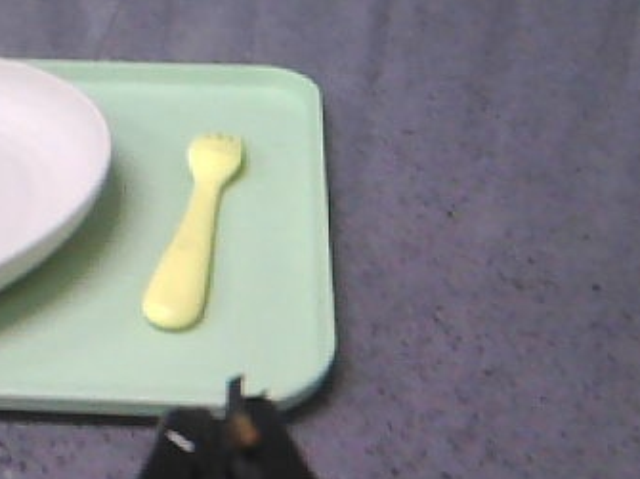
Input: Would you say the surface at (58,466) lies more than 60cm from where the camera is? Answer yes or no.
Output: no
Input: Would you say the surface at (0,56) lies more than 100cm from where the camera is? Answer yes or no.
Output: no
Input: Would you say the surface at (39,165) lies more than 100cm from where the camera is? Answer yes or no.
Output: no
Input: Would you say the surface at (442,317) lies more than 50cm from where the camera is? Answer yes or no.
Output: no
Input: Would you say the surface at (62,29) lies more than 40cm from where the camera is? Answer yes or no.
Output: yes
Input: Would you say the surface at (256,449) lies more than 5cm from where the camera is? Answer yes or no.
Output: yes
